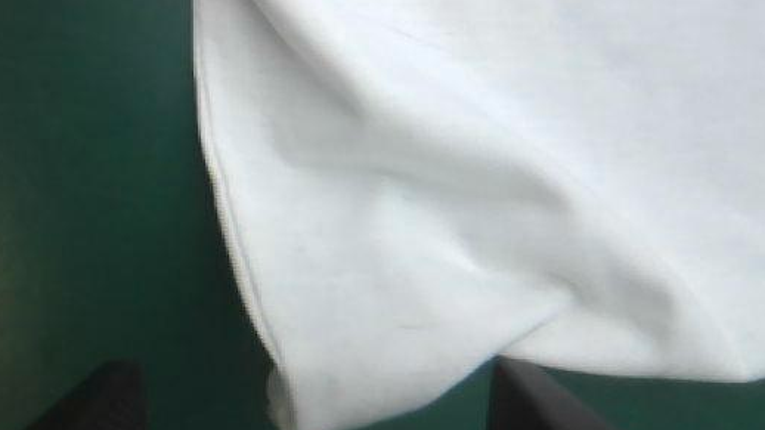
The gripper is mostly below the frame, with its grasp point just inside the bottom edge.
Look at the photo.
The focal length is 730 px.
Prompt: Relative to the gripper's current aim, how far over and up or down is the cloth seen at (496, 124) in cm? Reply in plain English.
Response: Correction is 4.8 centimeters to the right and 2.6 centimeters up.

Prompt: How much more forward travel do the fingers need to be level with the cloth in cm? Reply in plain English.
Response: 9.3 centimeters in the pointing direction.

